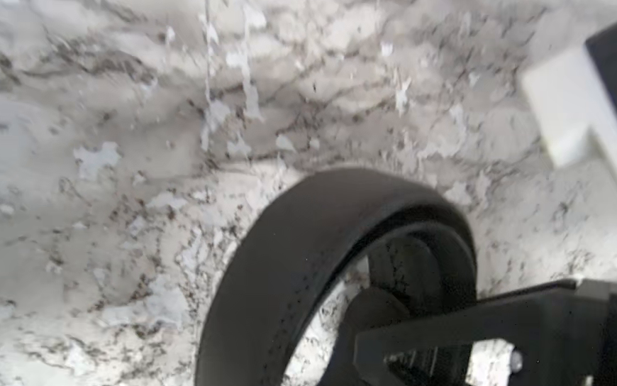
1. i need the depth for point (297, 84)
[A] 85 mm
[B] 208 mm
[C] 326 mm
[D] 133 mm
[B] 208 mm
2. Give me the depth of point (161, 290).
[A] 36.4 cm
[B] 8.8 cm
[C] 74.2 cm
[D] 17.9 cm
[D] 17.9 cm
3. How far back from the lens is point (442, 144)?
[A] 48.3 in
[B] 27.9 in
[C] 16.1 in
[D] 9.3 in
[D] 9.3 in
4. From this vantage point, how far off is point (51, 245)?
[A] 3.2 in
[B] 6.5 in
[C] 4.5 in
[B] 6.5 in
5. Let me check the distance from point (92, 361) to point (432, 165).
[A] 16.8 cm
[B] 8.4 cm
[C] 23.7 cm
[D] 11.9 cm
[A] 16.8 cm
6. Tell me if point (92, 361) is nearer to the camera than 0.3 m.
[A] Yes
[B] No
[A] Yes
